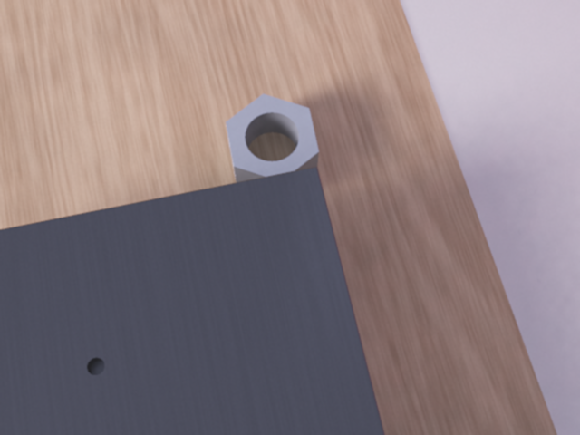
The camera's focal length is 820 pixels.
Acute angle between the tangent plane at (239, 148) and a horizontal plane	0°
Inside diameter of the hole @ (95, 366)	0.6 cm
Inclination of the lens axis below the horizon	70°
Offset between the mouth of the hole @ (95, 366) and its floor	0.5 cm
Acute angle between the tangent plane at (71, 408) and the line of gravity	90°
